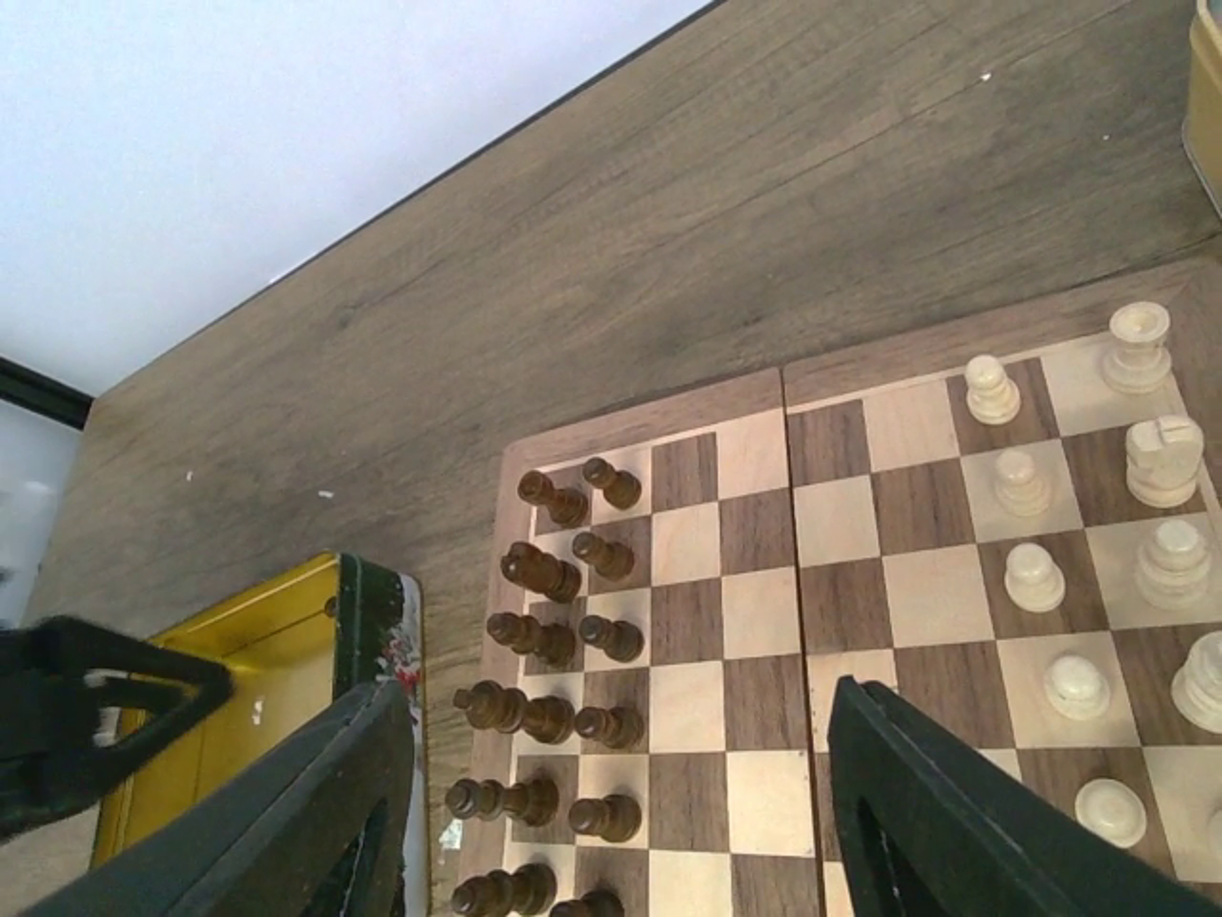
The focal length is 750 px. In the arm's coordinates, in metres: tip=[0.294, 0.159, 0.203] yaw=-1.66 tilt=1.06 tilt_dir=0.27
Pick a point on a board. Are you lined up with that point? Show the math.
Board: at (799, 562)
Going straight down, the gripper lands at: (935, 816)
Error right in the picture ≈ -0.025 m
Error up in the picture ≈ 0.082 m
Picture right, in the arm's axes = (cos(yaw), sin(yaw)) = (cos(-1.66), sin(-1.66)) = (-0.089, -0.996)
Picture up, in the arm's axes = (-sin(yaw), cos(yaw)) = (0.996, -0.089)
Move = error right * picture right + error up * picture up = -0.025 * (-0.089, -0.996) + 0.082 * (0.996, -0.089) = (0.084, 0.018) m
Target = tip + move = (0.294, 0.159) + (0.084, 0.018) = (0.378, 0.177) m
Length of the move = sqrt(0.084^2 + 0.018^2) = 0.086 m
Lined up (within 0.02 m)? 0.086 >= 0.02, so no
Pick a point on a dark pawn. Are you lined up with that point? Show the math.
Dark pawn: at (621, 488)
Going straight down, the gripper lands at: (935, 816)
Error right in the picture ≈ -0.091 m
Error up in the picture ≈ 0.123 m
Picture right, in the arm's axes = (cos(yaw), sin(yaw)) = (cos(-1.66), sin(-1.66)) = (-0.089, -0.996)
Picture up, in the arm's axes = (-sin(yaw), cos(yaw)) = (0.996, -0.089)
Move = error right * picture right + error up * picture up = -0.091 * (-0.089, -0.996) + 0.123 * (0.996, -0.089) = (0.131, 0.080) m
Target = tip + move = (0.294, 0.159) + (0.131, 0.080) = (0.425, 0.239) m
Length of the move = sqrt(0.131^2 + 0.080^2) = 0.153 m
Lined up (within 0.02 m)? 0.153 >= 0.02, so no
